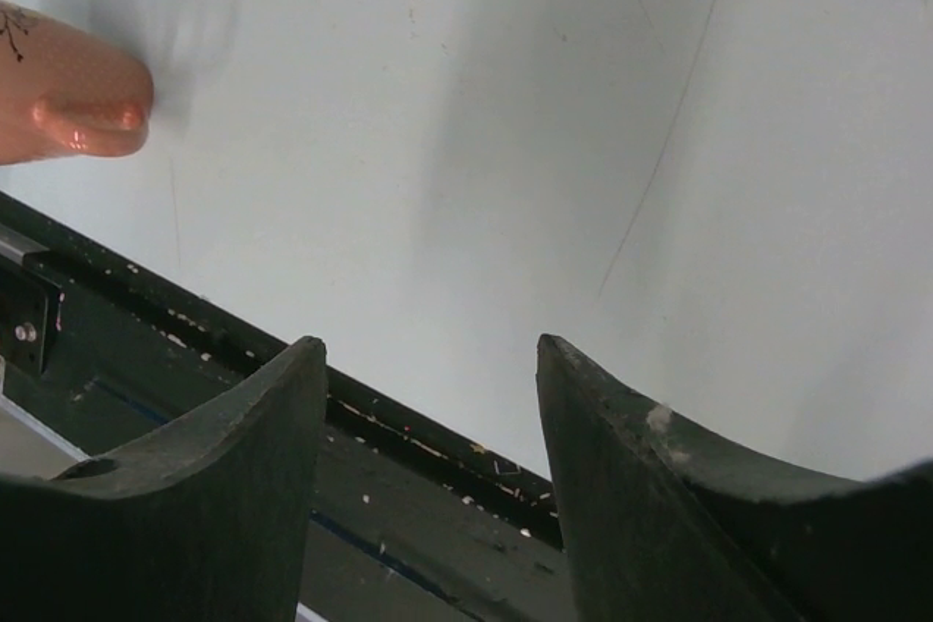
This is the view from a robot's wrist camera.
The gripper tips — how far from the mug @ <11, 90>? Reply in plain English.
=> The mug @ <11, 90> lies roughly 0.253 m from the fingertips.
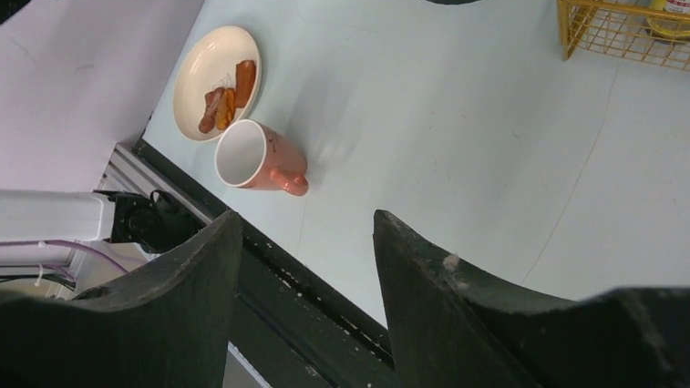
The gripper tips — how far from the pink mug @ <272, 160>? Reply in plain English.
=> The pink mug @ <272, 160> lies roughly 0.301 m from the fingertips.
